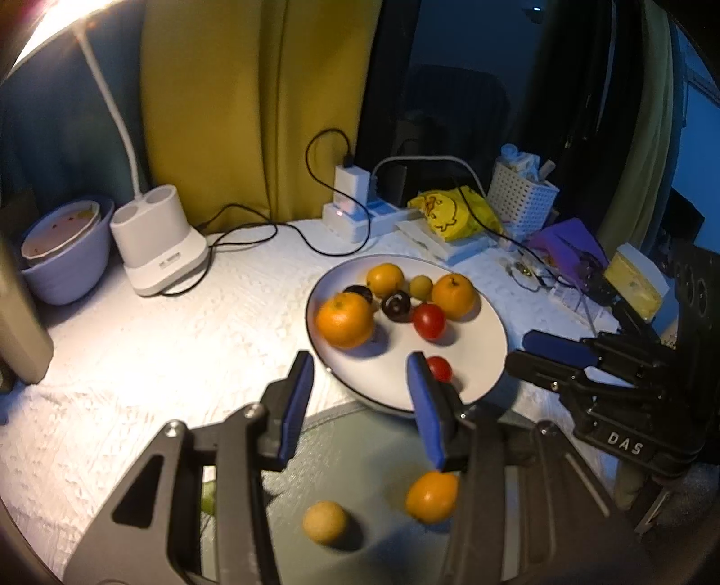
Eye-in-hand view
The grey round mat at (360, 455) vs the white plate, which is nearer the lens? Answer: The grey round mat, I think.
Would a ruler show the big orange as wider than 0.9in? Answer: yes
I'd like the distance from the camera to the yellowish fruit. Answer: The camera is 4.2in from the yellowish fruit.
